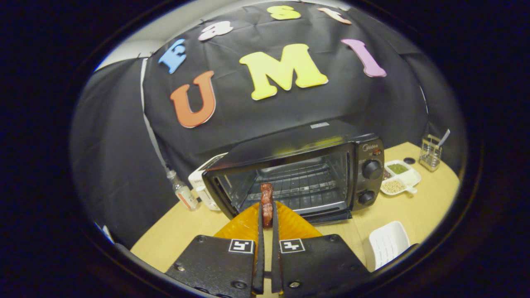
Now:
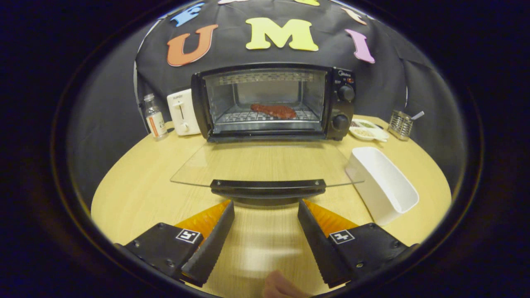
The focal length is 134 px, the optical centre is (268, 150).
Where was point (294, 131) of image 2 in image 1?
[318, 215]
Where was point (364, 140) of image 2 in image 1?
[394, 195]
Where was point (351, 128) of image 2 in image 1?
[381, 184]
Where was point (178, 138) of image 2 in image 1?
[210, 211]
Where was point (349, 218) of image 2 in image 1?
out of view
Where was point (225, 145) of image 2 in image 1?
hidden
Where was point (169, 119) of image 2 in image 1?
hidden
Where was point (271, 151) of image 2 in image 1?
hidden
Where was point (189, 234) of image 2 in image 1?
on the gripper
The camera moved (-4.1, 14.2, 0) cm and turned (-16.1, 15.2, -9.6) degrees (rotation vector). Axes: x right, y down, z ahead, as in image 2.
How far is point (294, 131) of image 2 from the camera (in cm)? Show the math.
Same point in image 1: (318, 215)
Lens distortion: too large to triangulate
Depth by eye: about 28.8 cm
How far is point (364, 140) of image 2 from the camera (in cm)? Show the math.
Same point in image 1: (394, 195)
Lens distortion: too large to triangulate
Depth by eye: about 30.8 cm
